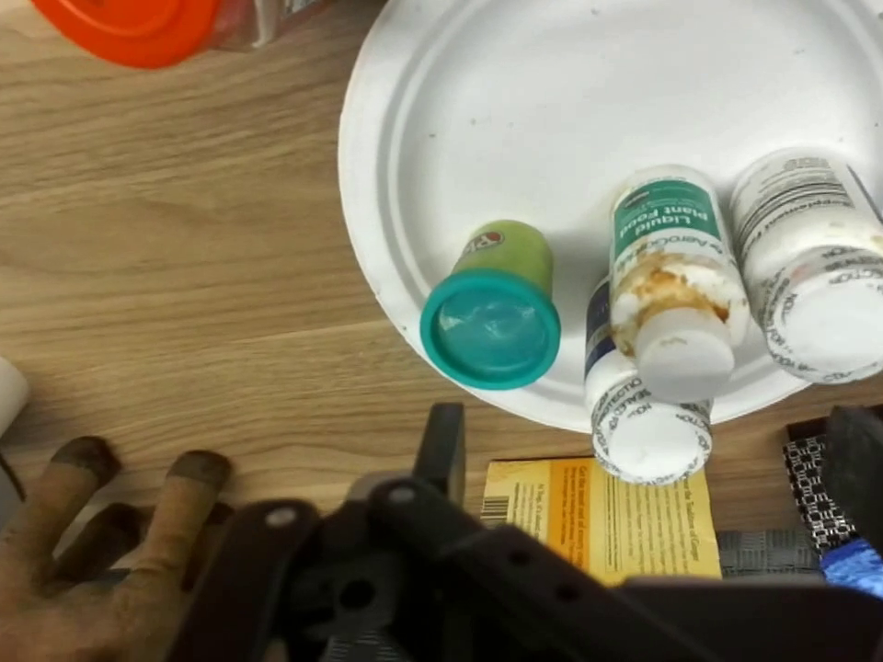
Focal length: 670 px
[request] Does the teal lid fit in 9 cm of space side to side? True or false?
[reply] True.
